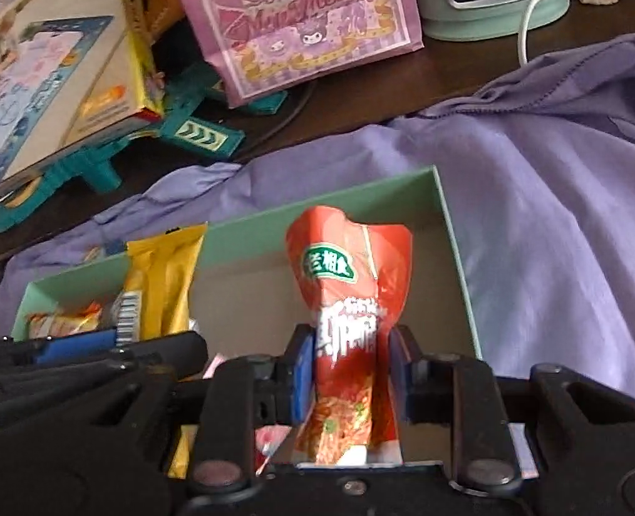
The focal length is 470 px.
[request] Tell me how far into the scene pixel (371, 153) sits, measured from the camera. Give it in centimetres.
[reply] 37.6 centimetres
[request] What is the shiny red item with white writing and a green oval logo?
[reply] A snack packet
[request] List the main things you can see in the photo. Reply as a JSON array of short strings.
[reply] ["red snack packet", "yellow packet", "green open box", "purple cloth", "pink package with cartoon characters", "teal plastic object", "black gripper", "dark table", "white cable"]
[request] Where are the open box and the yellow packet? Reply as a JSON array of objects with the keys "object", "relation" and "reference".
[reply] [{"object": "open box", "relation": "on", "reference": "purple cloth"}, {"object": "yellow packet", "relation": "in", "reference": "open box"}]
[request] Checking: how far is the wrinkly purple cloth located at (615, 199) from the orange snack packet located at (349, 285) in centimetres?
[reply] 23.4 centimetres
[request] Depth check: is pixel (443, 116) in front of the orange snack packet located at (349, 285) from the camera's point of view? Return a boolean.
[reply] false
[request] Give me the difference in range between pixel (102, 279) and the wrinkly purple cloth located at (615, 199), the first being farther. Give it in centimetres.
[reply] 10.0 centimetres
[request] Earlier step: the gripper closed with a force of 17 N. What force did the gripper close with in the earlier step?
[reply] 17 N
